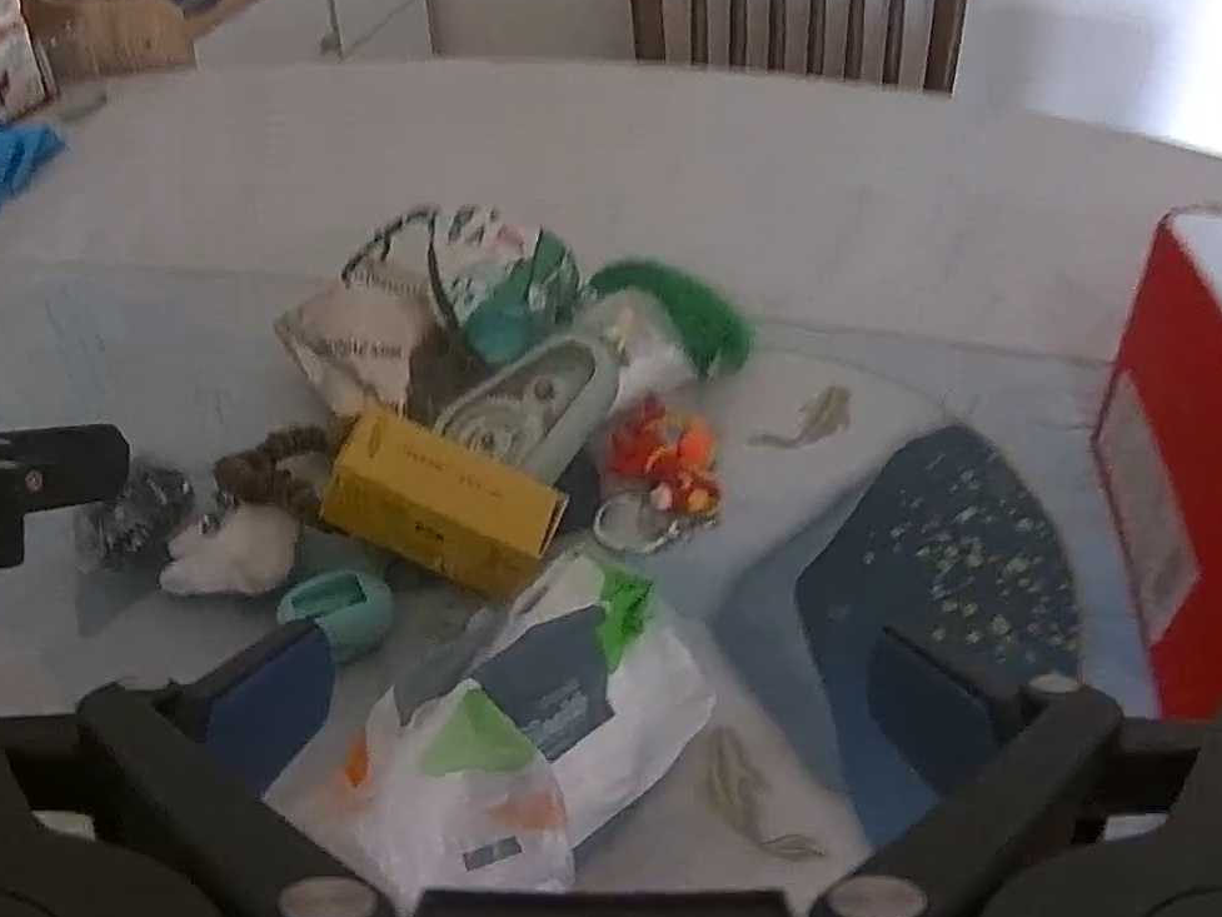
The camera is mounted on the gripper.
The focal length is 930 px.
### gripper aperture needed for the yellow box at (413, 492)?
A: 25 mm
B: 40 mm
B

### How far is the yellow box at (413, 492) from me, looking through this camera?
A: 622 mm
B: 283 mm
B

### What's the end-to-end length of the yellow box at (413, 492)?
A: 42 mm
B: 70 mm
B

